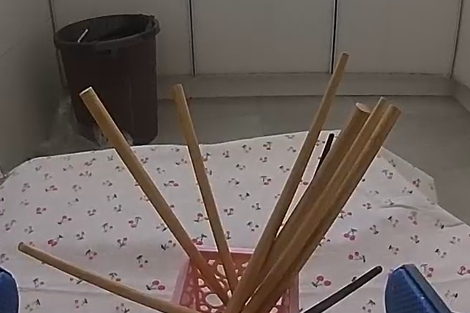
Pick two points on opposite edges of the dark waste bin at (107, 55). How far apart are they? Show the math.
Physical size ≈ 21.6 cm
Edge pixels: (65, 77), (155, 79)
Apparent size = √((155 − 65)² + (79 − 77)²) = 90 px
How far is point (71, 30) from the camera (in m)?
1.098
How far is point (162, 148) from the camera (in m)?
0.601
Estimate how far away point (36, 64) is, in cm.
111.5
